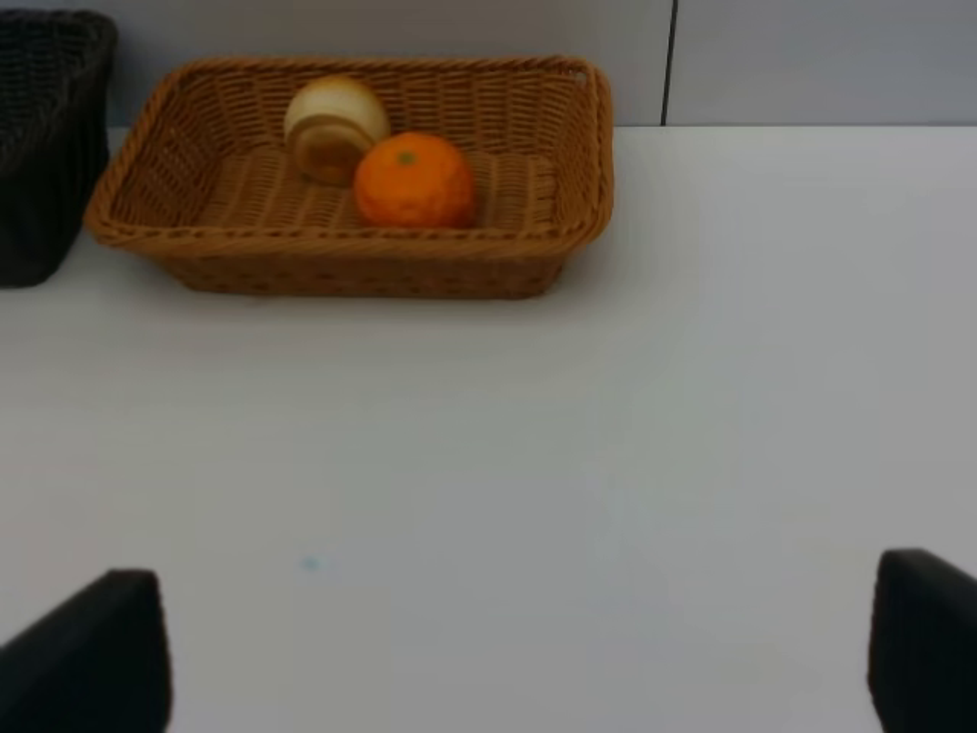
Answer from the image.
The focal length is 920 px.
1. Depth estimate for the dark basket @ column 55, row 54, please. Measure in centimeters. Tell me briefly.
The dark basket @ column 55, row 54 is at a depth of 62.1 cm.
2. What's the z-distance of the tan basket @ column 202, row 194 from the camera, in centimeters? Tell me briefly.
The z-distance from the camera to the tan basket @ column 202, row 194 is 60.7 cm.
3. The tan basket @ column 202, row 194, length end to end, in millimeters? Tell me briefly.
Measured end to end, the tan basket @ column 202, row 194 is approximately 292 mm.
